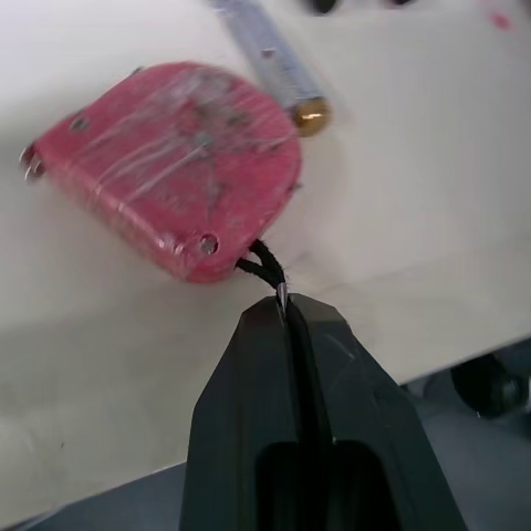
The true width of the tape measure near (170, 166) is six centimetres.
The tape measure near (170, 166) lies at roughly ten centimetres from the camera.
